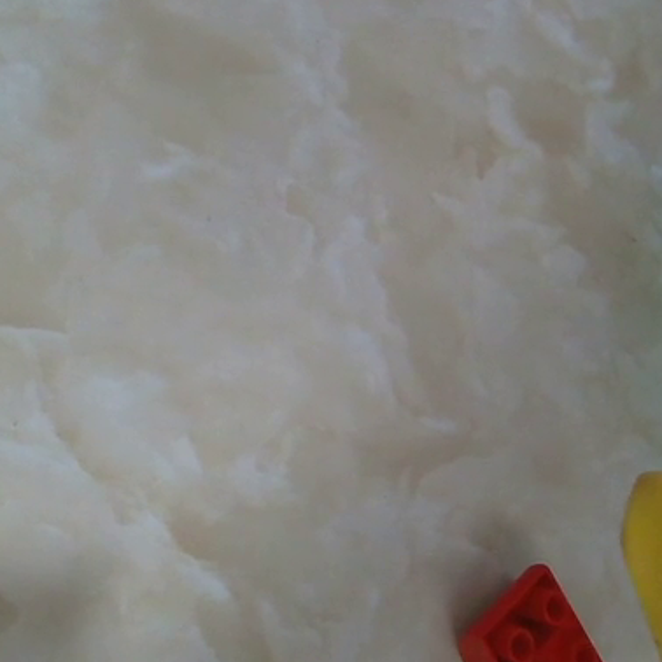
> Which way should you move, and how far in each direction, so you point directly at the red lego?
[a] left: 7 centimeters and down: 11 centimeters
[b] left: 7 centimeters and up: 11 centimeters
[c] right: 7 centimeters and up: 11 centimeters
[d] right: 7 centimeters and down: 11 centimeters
d
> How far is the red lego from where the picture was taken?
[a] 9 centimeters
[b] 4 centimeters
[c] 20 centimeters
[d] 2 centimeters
c
